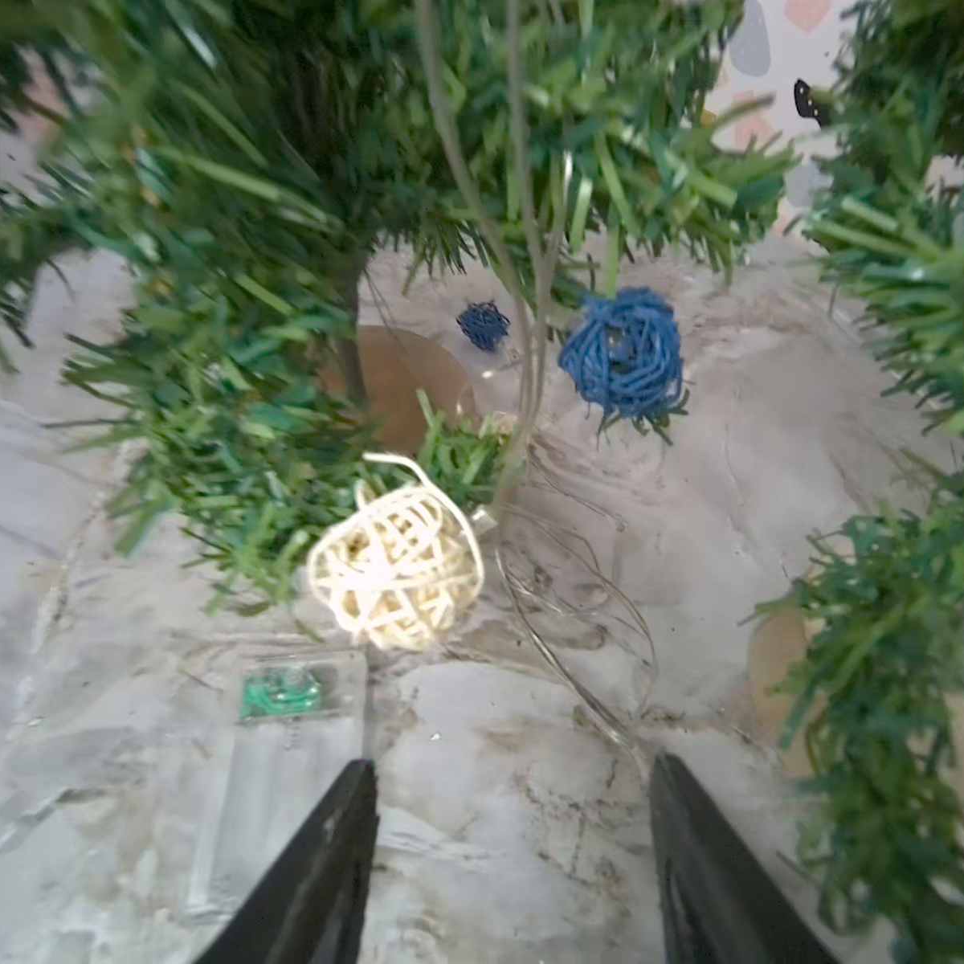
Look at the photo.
> Give the two-axis move, ignoring depth, that centers the gripper on the blue ball.
[A] left 0.025 metres, down 0.055 metres
[B] right 0.025 metres, up 0.055 metres
[C] right 0.025 metres, down 0.055 metres
[D] left 0.025 metres, up 0.055 metres
[B]
